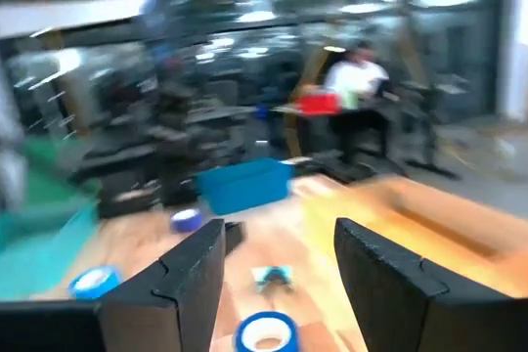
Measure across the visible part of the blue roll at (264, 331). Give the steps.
Actual size ≈ 6.0 cm
Endpoints: (237, 331), (296, 331)
Size in the image = 296 - 237 = 59 px
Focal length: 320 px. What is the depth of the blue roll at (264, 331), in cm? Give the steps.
Depth = focal length · actual size / size in the image = 320 · 6.0 / 59 = 32.5 cm
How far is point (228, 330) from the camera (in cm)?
34.8
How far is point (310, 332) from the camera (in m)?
0.328
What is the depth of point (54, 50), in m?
3.200
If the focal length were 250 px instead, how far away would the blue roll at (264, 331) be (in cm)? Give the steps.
Depth = focal length · actual size / size in the image = 250 · 6.0 / 59 = 25.4 cm
